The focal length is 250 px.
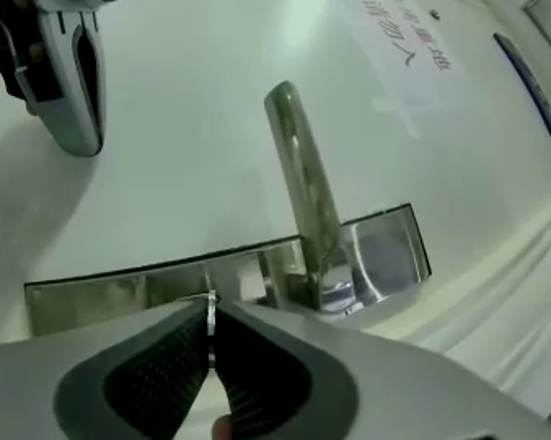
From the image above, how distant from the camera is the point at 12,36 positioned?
5.9 centimetres

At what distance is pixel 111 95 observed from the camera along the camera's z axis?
16.3cm

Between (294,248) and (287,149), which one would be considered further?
(294,248)

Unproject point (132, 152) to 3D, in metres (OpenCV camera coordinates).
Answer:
(-0.109, -0.051, 0.164)

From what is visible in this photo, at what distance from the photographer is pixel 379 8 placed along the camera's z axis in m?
0.291

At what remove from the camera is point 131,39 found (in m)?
0.174

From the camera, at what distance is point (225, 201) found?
18.1 cm

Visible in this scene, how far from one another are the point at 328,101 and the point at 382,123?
2.47 inches

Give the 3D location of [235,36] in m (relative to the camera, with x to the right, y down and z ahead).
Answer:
(-0.033, -0.189, 0.211)

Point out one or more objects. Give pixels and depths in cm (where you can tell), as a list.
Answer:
- handle (300,181): 13.4 cm
- key (212,300)
- plate (129,290): 14.4 cm

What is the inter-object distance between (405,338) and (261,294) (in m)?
0.125

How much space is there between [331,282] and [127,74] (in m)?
0.231

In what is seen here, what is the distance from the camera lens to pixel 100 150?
0.468 feet

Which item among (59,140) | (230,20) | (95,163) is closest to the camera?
(59,140)

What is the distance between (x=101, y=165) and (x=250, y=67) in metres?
0.164

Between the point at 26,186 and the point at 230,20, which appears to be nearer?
the point at 26,186

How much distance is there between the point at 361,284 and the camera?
195 mm

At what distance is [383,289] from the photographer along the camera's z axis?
0.201m
